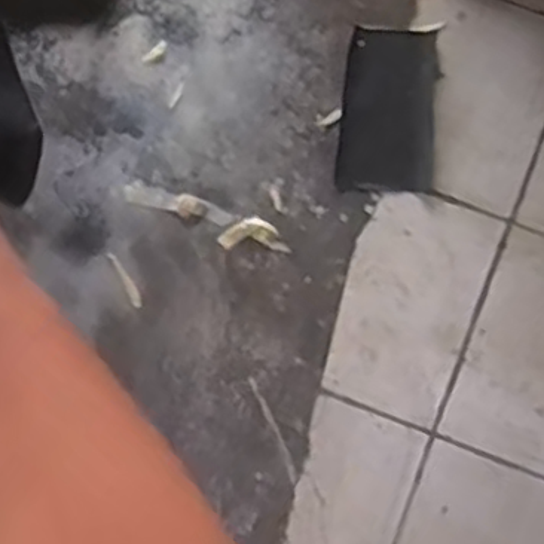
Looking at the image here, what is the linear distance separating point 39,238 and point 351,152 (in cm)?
45.9

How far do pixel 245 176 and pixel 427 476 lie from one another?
0.48 metres

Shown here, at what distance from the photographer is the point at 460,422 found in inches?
47.50

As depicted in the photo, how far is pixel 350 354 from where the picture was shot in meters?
1.22

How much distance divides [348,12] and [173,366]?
0.58 meters

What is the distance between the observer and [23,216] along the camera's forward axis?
125.8 cm

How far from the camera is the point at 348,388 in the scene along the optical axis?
3.972ft

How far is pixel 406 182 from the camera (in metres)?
1.23

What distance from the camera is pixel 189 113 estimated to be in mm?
1278

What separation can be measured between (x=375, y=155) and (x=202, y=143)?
0.814 feet

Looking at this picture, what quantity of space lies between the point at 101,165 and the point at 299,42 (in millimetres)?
342

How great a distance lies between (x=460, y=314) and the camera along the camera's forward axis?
1.22m

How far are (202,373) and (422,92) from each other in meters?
0.51

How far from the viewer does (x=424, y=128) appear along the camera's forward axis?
1235mm

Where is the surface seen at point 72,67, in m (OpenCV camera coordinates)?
(-0.294, -0.300, 1.292)

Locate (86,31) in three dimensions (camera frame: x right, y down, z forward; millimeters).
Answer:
(-275, -357, 1304)

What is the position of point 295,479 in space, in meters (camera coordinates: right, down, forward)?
(0.031, 0.277, 1.199)

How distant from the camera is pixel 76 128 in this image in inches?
50.36
